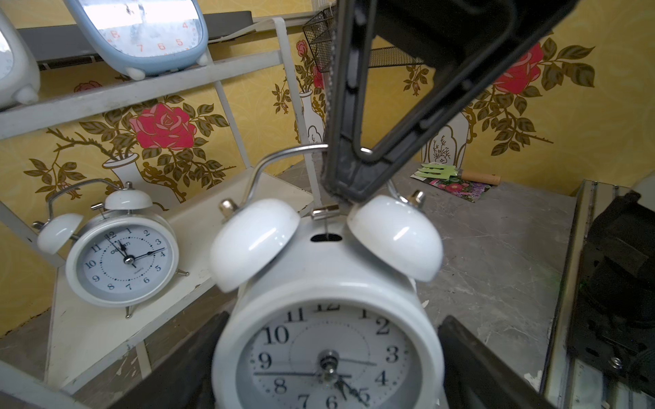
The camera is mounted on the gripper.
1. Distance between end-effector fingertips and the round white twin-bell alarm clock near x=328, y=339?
About 2.7cm
